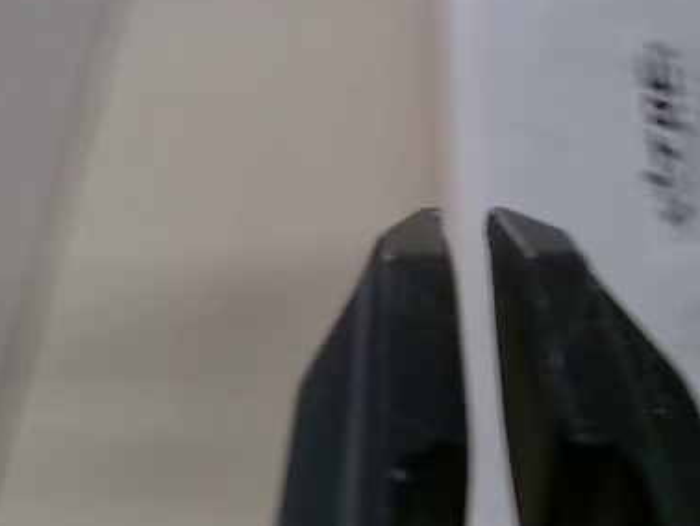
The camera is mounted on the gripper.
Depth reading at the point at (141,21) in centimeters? 23.0 centimetres
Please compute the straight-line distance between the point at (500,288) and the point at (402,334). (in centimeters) 1.9 centimetres
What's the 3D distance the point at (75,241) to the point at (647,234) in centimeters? 14.9 centimetres
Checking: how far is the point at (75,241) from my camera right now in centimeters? 20.6 centimetres
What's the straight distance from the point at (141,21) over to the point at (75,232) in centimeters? 7.2 centimetres
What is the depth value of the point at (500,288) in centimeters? 8.4 centimetres
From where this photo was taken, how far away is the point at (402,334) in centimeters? 7.0 centimetres
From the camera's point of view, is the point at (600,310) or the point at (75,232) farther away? The point at (75,232)
